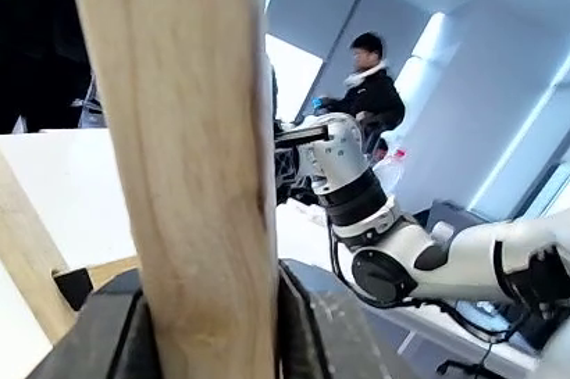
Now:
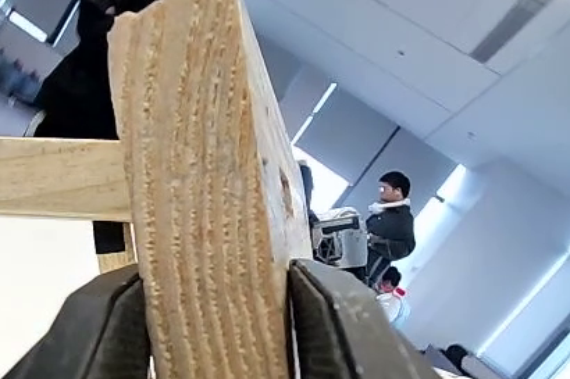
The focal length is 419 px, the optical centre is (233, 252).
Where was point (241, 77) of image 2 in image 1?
moved
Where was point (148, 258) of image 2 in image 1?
moved
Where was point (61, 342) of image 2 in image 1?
on the gripper
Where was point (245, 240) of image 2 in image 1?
moved
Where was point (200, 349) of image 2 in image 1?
moved
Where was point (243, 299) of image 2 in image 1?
moved
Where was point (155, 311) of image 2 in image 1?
moved
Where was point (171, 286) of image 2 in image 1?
moved
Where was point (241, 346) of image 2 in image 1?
moved
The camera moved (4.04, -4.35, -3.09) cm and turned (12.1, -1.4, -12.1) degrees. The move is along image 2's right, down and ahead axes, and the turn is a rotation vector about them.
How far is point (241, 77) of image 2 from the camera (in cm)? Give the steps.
In image 1: it moved, so can't triangulate
Estimated depth ≈ 8.4 cm
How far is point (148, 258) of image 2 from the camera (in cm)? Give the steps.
In image 1: it moved, so can't triangulate
Estimated depth ≈ 8.7 cm
